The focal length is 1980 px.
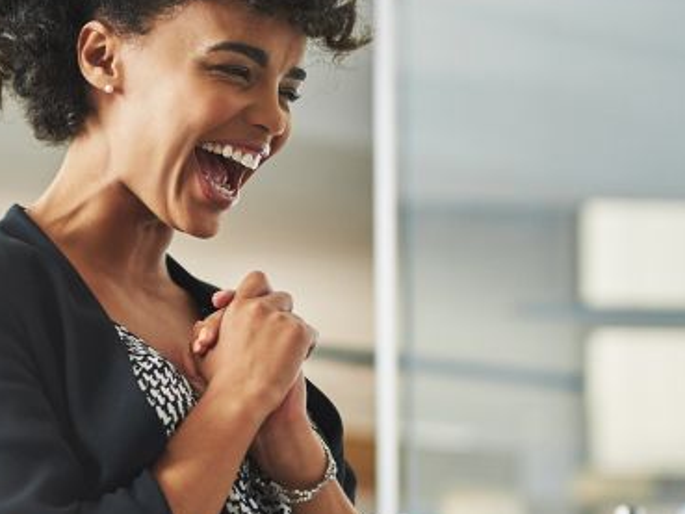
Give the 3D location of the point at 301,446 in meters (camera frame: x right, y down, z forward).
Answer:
(-0.03, 0.15, 1.56)

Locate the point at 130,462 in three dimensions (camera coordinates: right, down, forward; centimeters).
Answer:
(-16, 15, 147)

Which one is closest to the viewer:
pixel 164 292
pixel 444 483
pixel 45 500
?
pixel 45 500

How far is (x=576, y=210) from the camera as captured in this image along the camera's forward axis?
179 inches

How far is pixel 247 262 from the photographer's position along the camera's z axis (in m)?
4.58

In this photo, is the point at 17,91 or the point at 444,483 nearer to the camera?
the point at 17,91

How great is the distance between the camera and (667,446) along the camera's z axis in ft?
14.6

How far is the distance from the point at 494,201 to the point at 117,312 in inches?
119

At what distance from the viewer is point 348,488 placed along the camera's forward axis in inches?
68.6

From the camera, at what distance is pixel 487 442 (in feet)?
14.7

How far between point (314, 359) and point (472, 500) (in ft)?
1.68

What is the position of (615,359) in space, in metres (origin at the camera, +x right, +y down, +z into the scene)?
(0.62, 0.23, 4.50)

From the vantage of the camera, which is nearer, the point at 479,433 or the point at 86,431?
the point at 86,431

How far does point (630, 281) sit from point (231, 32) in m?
3.06

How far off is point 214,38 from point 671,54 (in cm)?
315

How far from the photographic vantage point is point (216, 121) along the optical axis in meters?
1.60

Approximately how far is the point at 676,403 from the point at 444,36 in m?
1.01

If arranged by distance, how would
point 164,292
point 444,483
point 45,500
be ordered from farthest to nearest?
point 444,483
point 164,292
point 45,500

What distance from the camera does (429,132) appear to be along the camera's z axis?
4626 millimetres

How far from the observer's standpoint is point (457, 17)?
183 inches

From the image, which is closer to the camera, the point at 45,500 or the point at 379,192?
the point at 45,500

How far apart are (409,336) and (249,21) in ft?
9.78

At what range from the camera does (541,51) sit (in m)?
4.59
